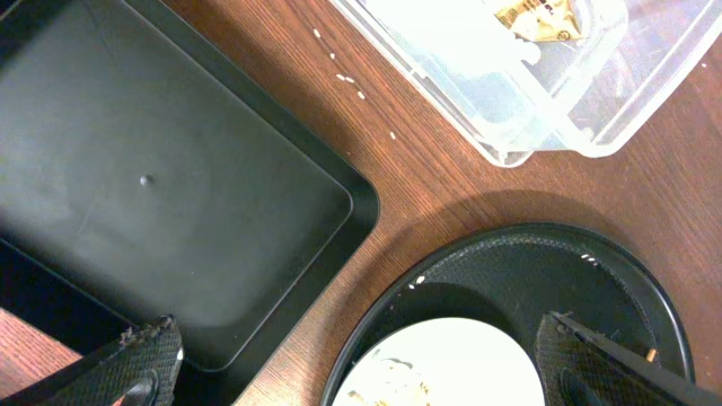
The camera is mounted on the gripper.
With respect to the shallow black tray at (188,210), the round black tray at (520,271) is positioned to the right in the frame.
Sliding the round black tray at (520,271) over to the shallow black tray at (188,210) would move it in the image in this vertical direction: up.
